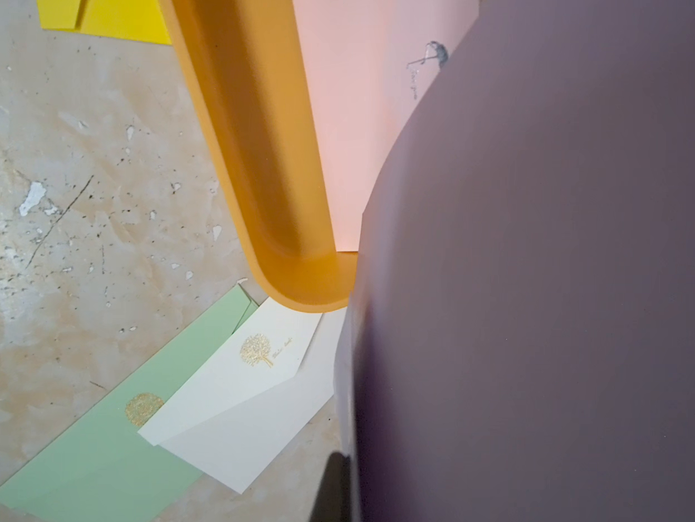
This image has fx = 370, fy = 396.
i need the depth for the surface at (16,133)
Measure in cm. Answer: 21.4 centimetres
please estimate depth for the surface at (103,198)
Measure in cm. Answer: 23.9 centimetres
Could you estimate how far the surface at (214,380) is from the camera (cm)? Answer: 30.0 centimetres
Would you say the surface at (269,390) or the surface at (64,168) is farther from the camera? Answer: The surface at (269,390)
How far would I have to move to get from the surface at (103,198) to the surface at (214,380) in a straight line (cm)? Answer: 14.7 centimetres
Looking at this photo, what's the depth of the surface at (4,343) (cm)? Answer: 24.6 centimetres
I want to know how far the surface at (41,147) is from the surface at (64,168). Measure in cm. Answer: 1.4 centimetres
